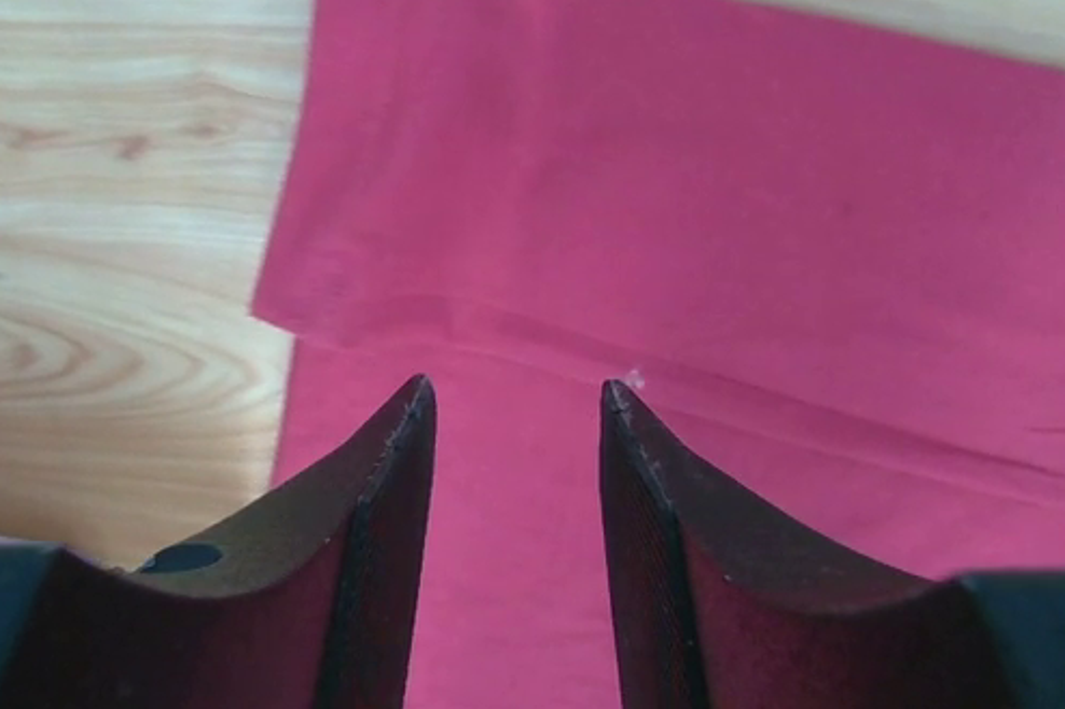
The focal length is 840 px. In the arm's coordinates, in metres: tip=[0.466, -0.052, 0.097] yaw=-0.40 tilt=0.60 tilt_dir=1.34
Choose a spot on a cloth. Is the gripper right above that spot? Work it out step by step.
Cloth: at (887, 266)
Going straight down, the gripper lands at: (551, 282)
Error right in the image ~ 0.087 m
Error up in the image ~ 0.007 m
Image right, in the arm's axes = (cos(yaw), sin(yaw)) = (cos(-0.40), sin(-0.40)) = (0.921, -0.389)
Image up, in the arm's axes = (-sin(yaw), cos(yaw)) = (0.389, 0.921)
Move = error right * image right + error up * image up = 0.087 * (0.921, -0.389) + 0.007 * (0.389, 0.921) = (0.083, -0.027) m
Goal = tip + move = (0.466, -0.052) + (0.083, -0.027) = (0.549, -0.079) m
Distance to move = sqrt(0.083**2 + (-0.027)**2) = 0.087 m
Lined up (within 0.02 m)? 0.087 >= 0.02, so no
